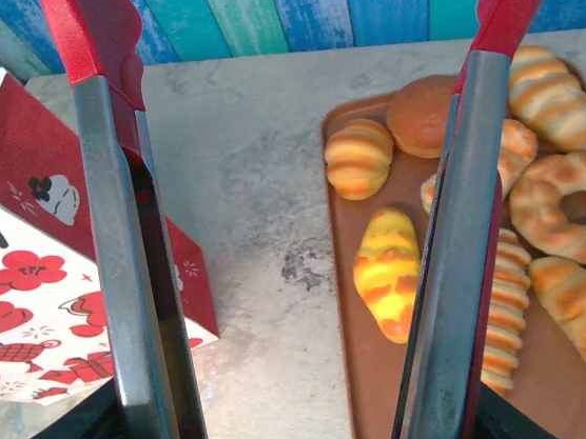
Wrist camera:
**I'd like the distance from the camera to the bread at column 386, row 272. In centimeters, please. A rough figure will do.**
Approximately 35 centimeters.

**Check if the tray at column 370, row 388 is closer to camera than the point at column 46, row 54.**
Yep.

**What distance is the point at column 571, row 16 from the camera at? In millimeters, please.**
Maybe 466 millimeters.

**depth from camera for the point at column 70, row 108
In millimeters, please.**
Approximately 671 millimeters.

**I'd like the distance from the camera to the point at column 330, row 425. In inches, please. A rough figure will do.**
It's 14 inches away.

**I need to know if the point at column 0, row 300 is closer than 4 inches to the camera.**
Nope.

